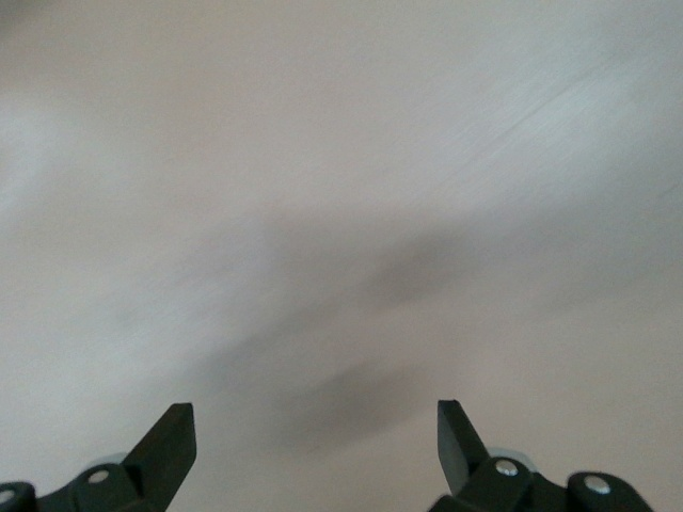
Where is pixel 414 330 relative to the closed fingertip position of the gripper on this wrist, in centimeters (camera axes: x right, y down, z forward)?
(5.3, -1.6, 8.3)

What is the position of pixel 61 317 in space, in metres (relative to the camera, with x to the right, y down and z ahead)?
(-0.192, 0.040, 0.277)

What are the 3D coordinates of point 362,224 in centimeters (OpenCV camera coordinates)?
(1.1, -1.9, 24.3)

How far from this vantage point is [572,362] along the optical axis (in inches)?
9.32

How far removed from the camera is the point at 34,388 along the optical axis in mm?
287

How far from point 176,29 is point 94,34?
2.08 inches

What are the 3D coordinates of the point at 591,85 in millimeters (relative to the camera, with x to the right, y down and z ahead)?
(130, -90, 215)

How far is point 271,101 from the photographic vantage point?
0.239m

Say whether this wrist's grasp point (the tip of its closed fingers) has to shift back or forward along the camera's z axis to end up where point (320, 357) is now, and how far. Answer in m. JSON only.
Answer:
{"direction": "forward", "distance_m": 0.094}

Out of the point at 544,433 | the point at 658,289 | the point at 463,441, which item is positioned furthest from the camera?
the point at 544,433

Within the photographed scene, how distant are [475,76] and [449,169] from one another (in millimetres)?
51

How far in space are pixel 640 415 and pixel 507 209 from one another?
5.60 inches

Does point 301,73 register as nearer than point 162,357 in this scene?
Yes

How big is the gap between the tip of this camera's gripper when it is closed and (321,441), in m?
0.118

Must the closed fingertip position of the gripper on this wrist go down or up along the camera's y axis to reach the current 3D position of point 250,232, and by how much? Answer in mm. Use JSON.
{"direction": "up", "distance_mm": 75}

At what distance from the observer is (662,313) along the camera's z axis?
0.226 metres

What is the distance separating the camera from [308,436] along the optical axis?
267 mm

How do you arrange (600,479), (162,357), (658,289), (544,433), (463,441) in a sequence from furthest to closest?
(162,357), (544,433), (658,289), (463,441), (600,479)

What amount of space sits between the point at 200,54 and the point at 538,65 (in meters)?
0.190

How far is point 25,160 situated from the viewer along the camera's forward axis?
0.865ft

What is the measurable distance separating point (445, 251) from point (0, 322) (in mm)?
304

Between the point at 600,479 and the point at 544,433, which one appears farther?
the point at 544,433

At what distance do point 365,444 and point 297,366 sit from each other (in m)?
0.066

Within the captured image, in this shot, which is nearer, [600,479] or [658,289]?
[600,479]

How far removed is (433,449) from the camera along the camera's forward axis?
10.09 inches

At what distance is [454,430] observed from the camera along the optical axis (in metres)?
0.125

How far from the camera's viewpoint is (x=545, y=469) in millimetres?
248
